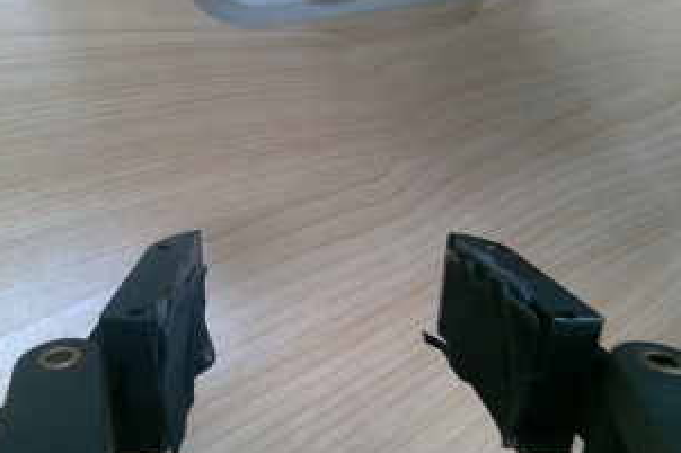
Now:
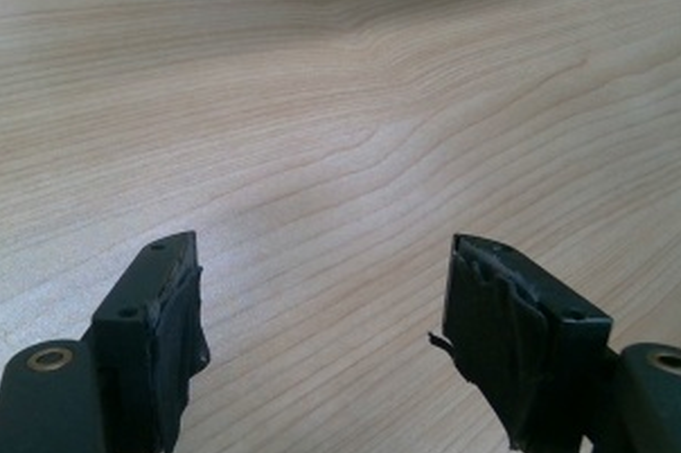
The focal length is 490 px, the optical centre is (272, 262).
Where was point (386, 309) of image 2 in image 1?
[402, 334]
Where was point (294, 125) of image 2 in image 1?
[318, 158]
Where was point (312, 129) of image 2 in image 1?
[334, 163]
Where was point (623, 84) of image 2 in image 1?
[621, 130]
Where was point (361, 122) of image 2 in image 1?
[380, 158]
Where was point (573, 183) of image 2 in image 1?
[576, 221]
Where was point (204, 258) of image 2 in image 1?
[234, 279]
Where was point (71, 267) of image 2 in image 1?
[113, 283]
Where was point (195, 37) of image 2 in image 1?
[229, 75]
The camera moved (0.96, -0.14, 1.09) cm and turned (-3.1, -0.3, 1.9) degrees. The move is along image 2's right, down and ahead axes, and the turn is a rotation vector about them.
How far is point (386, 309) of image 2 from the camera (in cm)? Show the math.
In image 1: (402, 334)
Lens distortion: small
With the camera's turn undone = (402, 334) rotated by (3.1, 0.3, -1.9) degrees = (406, 303)
Parallax in x = 406 - 386 = 20 px
Pixels from centre = 406 - 272 = 134 px
Depth = (focal length * move right - pixels from centre * move ahead) / parallax = (490 * 0.96 - 134 * 1.09) / 20 = (470.4 - 146.06) / 20 = 324.34 / 20 = 16.2 cm
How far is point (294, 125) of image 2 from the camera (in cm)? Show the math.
In image 1: (318, 158)
Lens distortion: small
With the camera's turn undone = (318, 158) rotated by (3.1, 0.3, -1.9) degrees = (317, 128)
Parallax in x = 317 - 294 = 23 px
Pixels from centre = 317 - 272 = 45 px
Depth = (focal length * move right - pixels from centre * move ahead) / parallax = (490 * 0.96 - 45 * 1.09) / 23 = (470.4 - 49.05) / 23 = 421.35 / 23 = 18.3 cm
